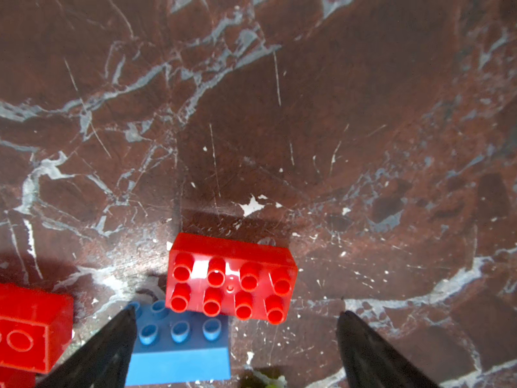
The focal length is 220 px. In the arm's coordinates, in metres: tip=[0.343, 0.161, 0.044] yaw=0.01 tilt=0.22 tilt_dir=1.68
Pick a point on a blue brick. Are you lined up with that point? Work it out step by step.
Blue brick: pixel (180, 349)
Spot straight below the gripper: (231, 292)
Error right in the picture ≈ -0.025 m
Error up in the picture ≈ -0.023 m
Picture right, in the arm's axes = (cos(yaw), sin(yaw)) = (cos(0.01), sin(0.01)) = (1.000, 0.010)
Picture up, in the arm's axes = (-sin(yaw), cos(yaw)) = (-0.010, 1.000)
Move = error right * picture right + error up * picture up = -0.025 * (1.000, 0.010) + (-0.023) * (-0.010, 1.000) = (-0.025, -0.023) m
Goal = tip + move = (0.343, 0.161) + (-0.025, -0.023) = (0.318, 0.138) m
Length of the move = sqrt((-0.025)^2 + (-0.023)^2) = 0.034 m
Lined up (within 0.02 m)? 0.034 >= 0.02, so no
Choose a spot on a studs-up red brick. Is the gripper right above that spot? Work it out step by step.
Studs-up red brick: pixel (230, 279)
Spot straight below the gripper: (231, 292)
Error right in the picture ≈ -0.001 m
Error up in the picture ≈ 0.007 m
Picture right, in the arm's axes = (cos(yaw), sin(yaw)) = (cos(0.01), sin(0.01)) = (1.000, 0.010)
Picture up, in the arm's axes = (-sin(yaw), cos(yaw)) = (-0.010, 1.000)
Move = error right * picture right + error up * picture up = -0.001 * (1.000, 0.010) + 0.007 * (-0.010, 1.000) = (-0.001, 0.007) m
Goal = tip + move = (0.343, 0.161) + (-0.001, 0.007) = (0.342, 0.168) m
Length of the move = sqrt((-0.001)^2 + 0.007^2) = 0.007 m
Lined up (within 0.02 m)? 0.007 < 0.02, so yes
